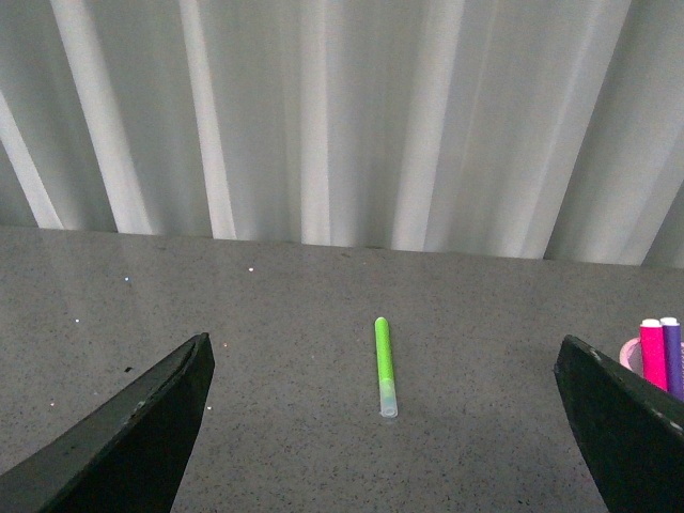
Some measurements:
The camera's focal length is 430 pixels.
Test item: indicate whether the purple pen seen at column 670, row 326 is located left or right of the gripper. Right.
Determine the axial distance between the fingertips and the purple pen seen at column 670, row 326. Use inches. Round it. About 8 inches.
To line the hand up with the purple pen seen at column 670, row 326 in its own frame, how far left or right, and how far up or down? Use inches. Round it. Right by 11 inches, then down by 6 inches.
